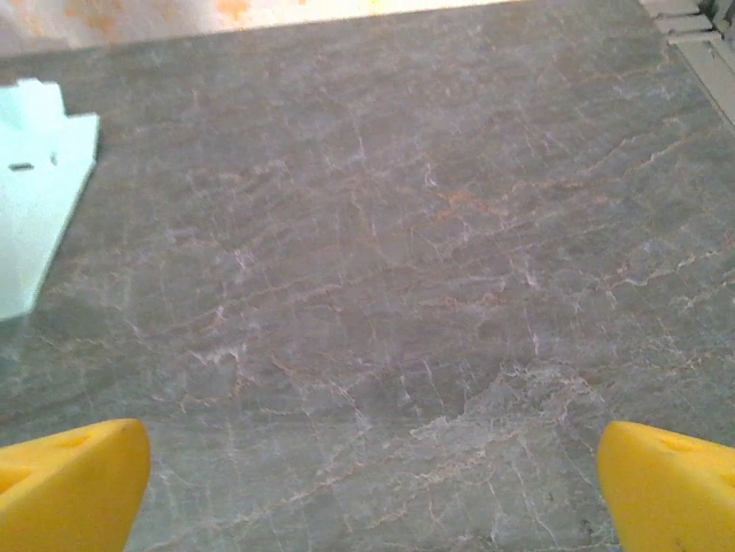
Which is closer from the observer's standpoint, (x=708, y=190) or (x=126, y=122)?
(x=708, y=190)

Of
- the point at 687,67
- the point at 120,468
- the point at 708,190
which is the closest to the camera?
the point at 120,468

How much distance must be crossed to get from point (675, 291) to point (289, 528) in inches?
9.76

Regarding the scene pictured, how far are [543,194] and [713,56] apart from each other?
10.17 inches

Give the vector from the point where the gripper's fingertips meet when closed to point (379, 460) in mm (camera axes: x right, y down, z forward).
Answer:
(3, 59, 132)

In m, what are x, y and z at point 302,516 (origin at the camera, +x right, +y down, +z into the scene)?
(-0.033, 0.117, 0.214)

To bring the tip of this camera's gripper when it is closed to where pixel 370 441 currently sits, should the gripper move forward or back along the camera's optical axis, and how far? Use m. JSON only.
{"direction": "forward", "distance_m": 0.138}

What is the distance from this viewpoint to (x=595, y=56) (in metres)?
0.389

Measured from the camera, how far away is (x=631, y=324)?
9.90 inches

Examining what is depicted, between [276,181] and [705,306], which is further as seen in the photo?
[276,181]

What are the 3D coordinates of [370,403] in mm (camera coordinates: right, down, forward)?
(-1, 70, 242)

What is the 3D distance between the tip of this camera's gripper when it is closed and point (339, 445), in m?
0.149

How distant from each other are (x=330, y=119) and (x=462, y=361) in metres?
0.234

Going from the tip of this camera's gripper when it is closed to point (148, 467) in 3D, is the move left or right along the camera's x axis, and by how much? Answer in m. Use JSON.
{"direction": "left", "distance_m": 0.048}

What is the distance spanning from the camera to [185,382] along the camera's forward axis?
258 mm

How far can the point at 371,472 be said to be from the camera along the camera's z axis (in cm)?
22.2

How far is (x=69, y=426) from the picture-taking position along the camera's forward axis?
0.822ft

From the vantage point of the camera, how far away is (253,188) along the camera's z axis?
0.339 meters

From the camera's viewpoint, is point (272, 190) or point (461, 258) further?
point (272, 190)

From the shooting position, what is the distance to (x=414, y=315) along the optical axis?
0.878 ft

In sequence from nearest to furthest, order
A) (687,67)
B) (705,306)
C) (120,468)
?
1. (120,468)
2. (705,306)
3. (687,67)

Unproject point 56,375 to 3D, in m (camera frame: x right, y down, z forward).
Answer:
(-0.190, 0.062, 0.268)

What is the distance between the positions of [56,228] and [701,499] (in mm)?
400

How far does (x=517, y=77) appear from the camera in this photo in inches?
15.07

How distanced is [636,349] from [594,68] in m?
0.260

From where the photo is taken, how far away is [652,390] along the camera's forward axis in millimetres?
231

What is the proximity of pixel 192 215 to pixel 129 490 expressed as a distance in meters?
0.270
